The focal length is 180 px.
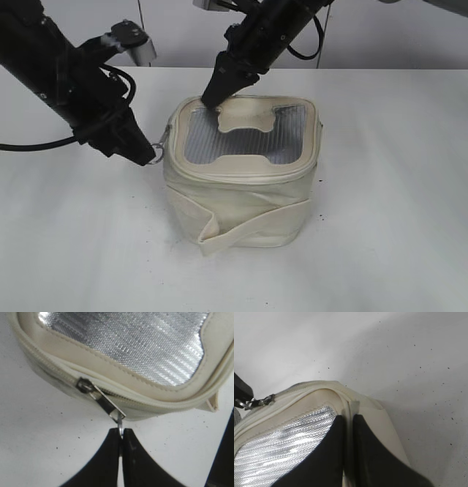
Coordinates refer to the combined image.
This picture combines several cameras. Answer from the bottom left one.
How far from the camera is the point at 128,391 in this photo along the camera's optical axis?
109mm

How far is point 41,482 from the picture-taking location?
8.74 inches

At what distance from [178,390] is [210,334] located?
0.05 m

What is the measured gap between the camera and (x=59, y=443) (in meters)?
0.23

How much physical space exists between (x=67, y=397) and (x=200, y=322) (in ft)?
0.56

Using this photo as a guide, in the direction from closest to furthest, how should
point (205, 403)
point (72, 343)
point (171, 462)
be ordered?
point (72, 343) < point (205, 403) < point (171, 462)

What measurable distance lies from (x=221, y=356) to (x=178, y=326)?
0.04 meters

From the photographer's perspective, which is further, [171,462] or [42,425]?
[171,462]

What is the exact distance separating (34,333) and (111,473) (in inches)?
3.16

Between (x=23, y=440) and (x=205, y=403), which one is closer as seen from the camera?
(x=205, y=403)

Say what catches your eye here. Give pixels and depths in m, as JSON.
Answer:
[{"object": "silver slider", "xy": [85, 384], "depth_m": 0.101}, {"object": "cream zipper track", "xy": [54, 372], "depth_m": 0.100}]

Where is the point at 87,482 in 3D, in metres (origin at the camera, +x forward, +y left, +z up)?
(0.065, 0.010, -0.029)

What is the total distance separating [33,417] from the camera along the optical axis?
8.85 inches

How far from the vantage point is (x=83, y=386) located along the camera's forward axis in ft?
0.33

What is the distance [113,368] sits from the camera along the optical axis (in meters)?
0.11

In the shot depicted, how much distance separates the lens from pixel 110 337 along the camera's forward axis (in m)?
0.11

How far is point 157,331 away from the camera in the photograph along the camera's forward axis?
0.12m

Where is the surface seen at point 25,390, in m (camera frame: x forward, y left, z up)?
(0.225, 0.113, 0.011)
